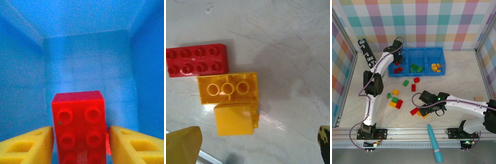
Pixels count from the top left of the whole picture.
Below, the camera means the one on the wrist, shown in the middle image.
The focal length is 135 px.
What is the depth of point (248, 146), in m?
0.176
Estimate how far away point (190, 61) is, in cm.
14.1
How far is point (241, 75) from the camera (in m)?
0.148
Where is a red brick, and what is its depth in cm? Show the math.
Location: (195, 60)
Opposite edges: (166, 63), (227, 58)
Apparent span = √((227 − 166)² + (63 − 58)²) = 61 px
Real span ≈ 6.7 cm
Distance from the camera = focal length × real span / apparent span = 135 × 6.7 / 61 = 14.8 cm
